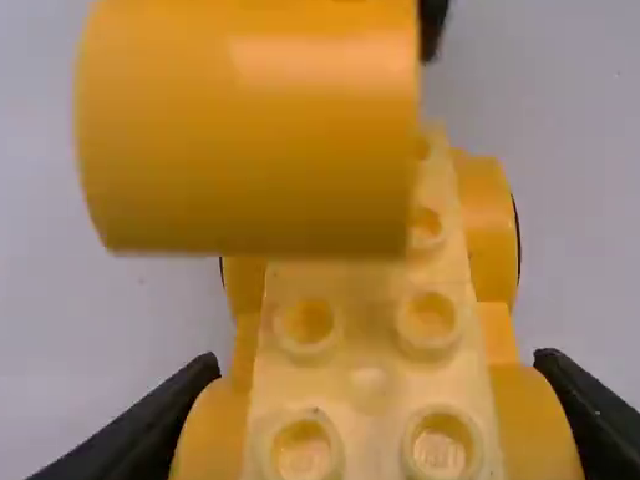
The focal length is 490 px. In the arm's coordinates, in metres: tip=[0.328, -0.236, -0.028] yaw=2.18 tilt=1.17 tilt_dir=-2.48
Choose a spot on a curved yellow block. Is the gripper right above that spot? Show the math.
Curved yellow block: pixel (536, 439)
Spot straight below the gripper: (379, 378)
Error right in the picture ≈ 0.024 m
Error up in the picture ≈ -0.018 m
Picture right, in the arm's axes = (cos(yaw), sin(yaw)) = (cos(2.18), sin(2.18)) = (-0.572, 0.820)
Picture up, in the arm's axes = (-sin(yaw), cos(yaw)) = (-0.820, -0.572)
Move = error right × picture right + error up × picture up = 0.024 × (-0.572, 0.820) + (-0.018) × (-0.820, -0.572) = (0.001, 0.030) m
Goal = tip + move = (0.328, -0.236) + (0.001, 0.030) = (0.329, -0.206) m
Length of the move = √(0.001² + 0.030²) = 0.030 m
Lined up (within 0.02 m)? 0.030 ≥ 0.02, so no
